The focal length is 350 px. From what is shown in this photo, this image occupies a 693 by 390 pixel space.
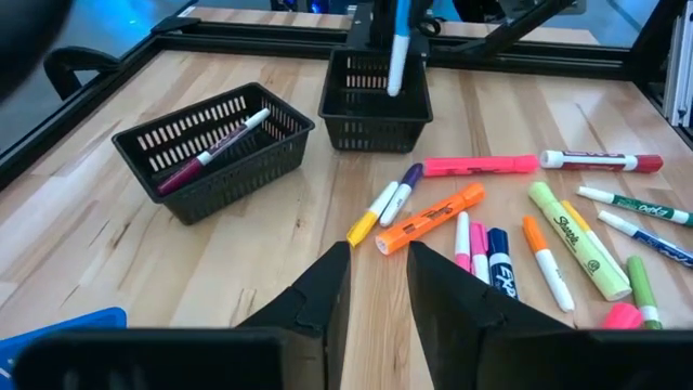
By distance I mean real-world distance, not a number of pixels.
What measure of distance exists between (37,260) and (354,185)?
0.280 meters

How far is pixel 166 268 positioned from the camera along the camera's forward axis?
0.286m

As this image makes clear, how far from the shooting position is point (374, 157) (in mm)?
382

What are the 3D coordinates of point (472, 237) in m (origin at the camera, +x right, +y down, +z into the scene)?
(0.104, 0.033, 0.295)

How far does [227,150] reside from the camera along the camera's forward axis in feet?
1.194

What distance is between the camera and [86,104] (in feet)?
1.431

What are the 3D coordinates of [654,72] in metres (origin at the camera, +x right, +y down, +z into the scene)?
(0.420, -0.174, 0.478)

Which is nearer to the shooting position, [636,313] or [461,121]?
[636,313]

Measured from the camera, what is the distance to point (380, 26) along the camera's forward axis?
47.3 centimetres

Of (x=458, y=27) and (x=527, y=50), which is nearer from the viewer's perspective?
(x=527, y=50)

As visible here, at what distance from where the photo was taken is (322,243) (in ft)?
0.997

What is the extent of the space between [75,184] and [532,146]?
489mm

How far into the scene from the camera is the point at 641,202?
1.073 feet

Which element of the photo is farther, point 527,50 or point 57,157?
point 527,50

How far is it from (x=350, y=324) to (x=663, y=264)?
10.46 inches

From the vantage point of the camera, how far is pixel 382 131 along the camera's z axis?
36.2 cm

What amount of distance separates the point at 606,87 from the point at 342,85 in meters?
0.374

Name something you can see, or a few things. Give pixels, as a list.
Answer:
- black mesh basket [373, 103]
- blue-capped marker [397, 49]
